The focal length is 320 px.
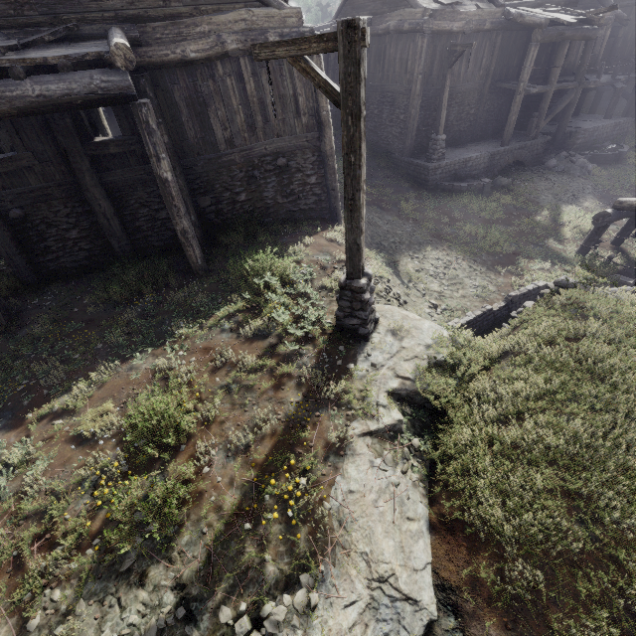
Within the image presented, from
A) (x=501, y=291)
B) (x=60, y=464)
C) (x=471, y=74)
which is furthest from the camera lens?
(x=471, y=74)

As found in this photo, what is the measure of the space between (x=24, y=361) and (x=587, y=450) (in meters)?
9.98

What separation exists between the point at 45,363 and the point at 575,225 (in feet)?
64.6

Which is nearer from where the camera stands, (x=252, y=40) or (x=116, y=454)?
(x=116, y=454)

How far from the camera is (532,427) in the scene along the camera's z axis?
4500mm

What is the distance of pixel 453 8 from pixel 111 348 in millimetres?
20548

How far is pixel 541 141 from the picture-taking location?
18.2m

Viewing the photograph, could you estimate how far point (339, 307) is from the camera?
632 cm

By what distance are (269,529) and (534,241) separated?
15.2 m

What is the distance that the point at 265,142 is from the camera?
964 cm

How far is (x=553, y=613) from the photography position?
3.18m

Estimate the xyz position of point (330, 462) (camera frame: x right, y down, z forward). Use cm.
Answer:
(18, 210, 461)

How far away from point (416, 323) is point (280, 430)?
3.72m

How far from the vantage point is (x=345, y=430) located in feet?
16.2

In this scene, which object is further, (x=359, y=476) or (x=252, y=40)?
(x=252, y=40)

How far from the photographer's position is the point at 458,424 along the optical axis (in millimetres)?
5340

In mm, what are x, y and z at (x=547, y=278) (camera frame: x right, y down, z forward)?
(8649, -1482, 12008)

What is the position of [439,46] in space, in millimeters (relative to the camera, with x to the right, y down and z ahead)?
(5922, -13221, 15469)

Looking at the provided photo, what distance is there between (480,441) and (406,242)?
1034 cm

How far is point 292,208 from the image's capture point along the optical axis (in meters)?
11.0

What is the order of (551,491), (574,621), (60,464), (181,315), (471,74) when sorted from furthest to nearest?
(471,74) > (181,315) > (60,464) > (551,491) > (574,621)

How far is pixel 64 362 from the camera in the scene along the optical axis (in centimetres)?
657

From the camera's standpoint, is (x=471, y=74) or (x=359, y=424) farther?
(x=471, y=74)
